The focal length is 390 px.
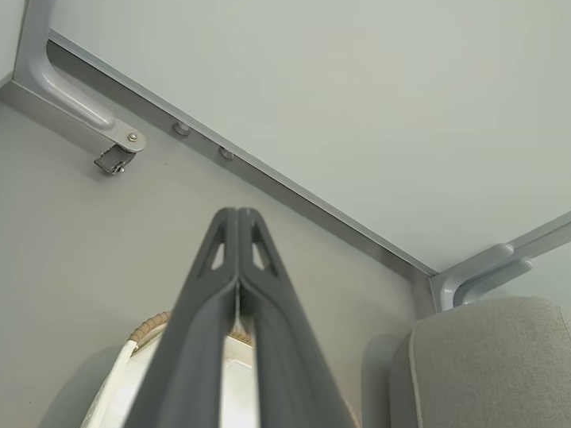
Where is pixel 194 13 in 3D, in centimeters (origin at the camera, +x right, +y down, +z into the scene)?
(-13.1, -29.5, 54.2)

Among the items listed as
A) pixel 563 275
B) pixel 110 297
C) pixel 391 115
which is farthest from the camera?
pixel 563 275

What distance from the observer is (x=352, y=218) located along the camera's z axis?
2.718 feet

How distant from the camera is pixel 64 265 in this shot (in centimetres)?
47.9

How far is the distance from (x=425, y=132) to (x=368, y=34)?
198mm

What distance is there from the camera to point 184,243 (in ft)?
2.044

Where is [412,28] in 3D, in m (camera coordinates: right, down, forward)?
(0.174, -0.257, 0.550)

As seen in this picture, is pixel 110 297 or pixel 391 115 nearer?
pixel 110 297

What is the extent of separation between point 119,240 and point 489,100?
59.6 centimetres

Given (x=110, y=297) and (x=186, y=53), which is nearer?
(x=110, y=297)

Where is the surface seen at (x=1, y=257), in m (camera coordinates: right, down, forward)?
(-0.351, 0.055, 0.432)

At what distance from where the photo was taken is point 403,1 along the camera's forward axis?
52.5 cm

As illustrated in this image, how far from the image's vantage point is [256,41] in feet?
1.870

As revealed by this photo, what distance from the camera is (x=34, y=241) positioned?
1.536 feet

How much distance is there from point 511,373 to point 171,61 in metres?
0.647

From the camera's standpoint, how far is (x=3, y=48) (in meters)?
0.416

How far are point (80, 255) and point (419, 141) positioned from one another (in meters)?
0.566

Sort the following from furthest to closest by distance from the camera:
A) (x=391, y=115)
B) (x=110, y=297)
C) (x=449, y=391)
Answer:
(x=391, y=115)
(x=449, y=391)
(x=110, y=297)

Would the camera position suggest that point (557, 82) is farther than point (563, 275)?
No

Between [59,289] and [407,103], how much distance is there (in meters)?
0.577

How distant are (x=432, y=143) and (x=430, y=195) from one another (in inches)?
4.76

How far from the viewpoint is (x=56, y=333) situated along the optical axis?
435mm

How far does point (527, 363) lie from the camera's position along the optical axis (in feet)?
1.722
